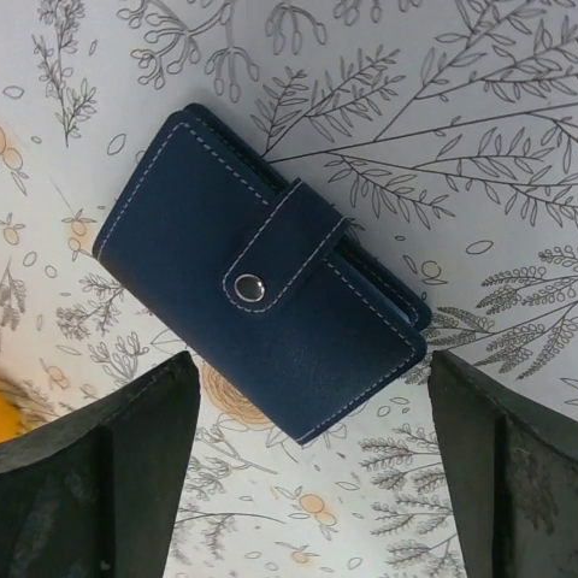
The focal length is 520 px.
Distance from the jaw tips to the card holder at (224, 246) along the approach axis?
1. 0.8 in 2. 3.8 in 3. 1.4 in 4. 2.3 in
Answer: 3
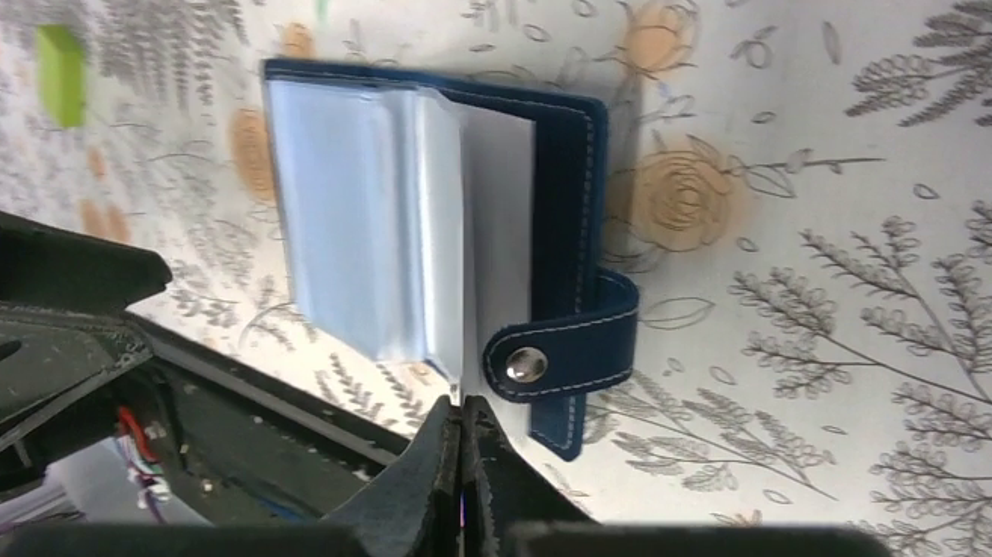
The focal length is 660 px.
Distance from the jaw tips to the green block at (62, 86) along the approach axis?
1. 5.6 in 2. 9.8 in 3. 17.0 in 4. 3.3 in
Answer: 2
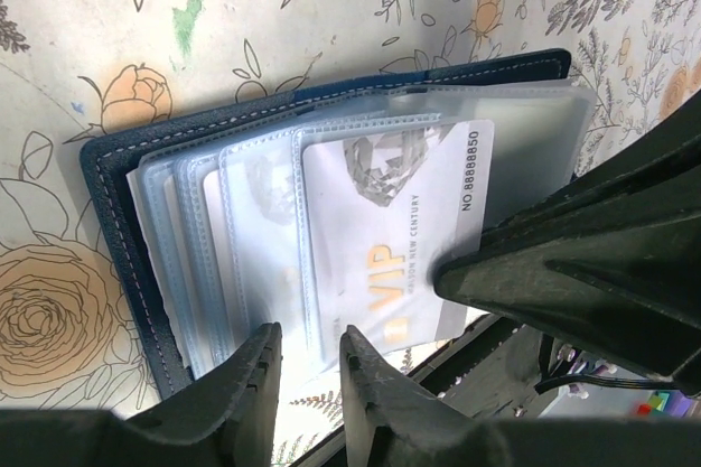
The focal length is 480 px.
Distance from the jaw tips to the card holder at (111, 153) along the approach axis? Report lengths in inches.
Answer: 0.3 in
